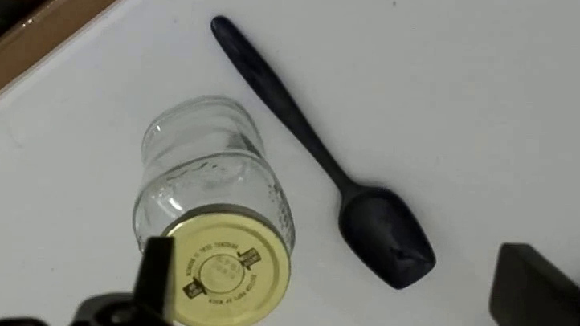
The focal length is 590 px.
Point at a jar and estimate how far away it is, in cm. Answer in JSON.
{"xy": [210, 204], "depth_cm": 27.5}
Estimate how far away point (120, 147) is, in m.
0.431
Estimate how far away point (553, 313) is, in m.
0.133
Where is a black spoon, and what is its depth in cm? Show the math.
Location: (381, 232)
Edge pixels: (213, 19), (420, 278)
Apparent span = sqrt((420 - 213)^2 + (278 - 19)^2) = 332 px
True span: about 24.8 cm
Depth = focal length * true span / apparent span = 590 * 24.8 / 332 = 44.1 cm
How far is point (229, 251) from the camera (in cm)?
27.3
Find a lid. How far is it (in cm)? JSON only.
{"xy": [232, 264], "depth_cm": 27.5}
